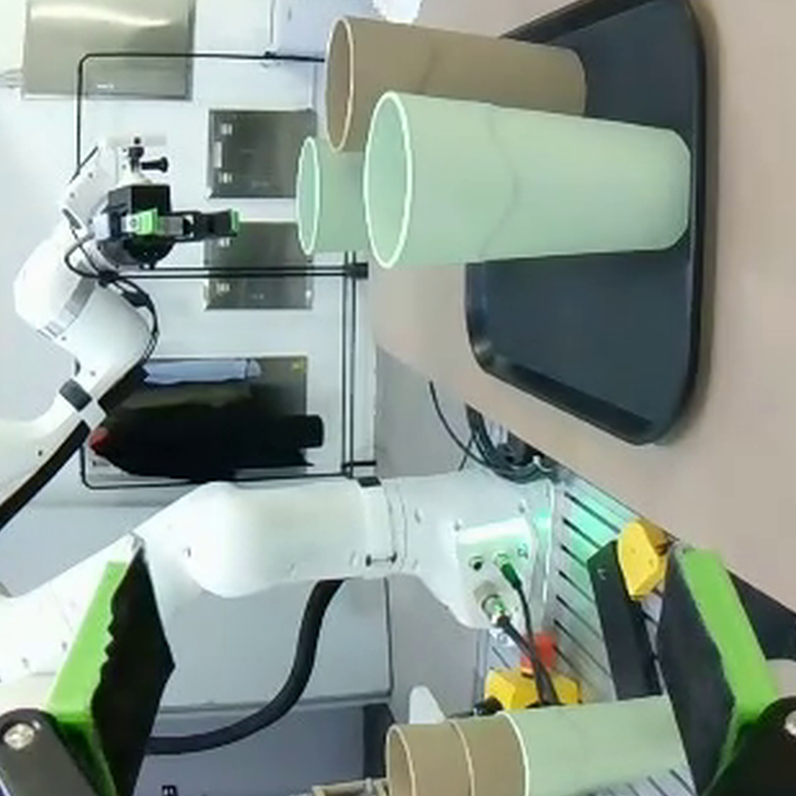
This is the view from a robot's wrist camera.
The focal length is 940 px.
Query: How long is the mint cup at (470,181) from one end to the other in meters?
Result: Physically, the mint cup at (470,181) is about 0.171 meters in length.
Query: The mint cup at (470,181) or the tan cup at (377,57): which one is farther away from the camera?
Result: Measured from the camera, the farther of the mint cup at (470,181) and the tan cup at (377,57) is the tan cup.
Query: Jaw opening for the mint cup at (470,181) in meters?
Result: The width across the mint cup at (470,181) works out to 0.071 meters.
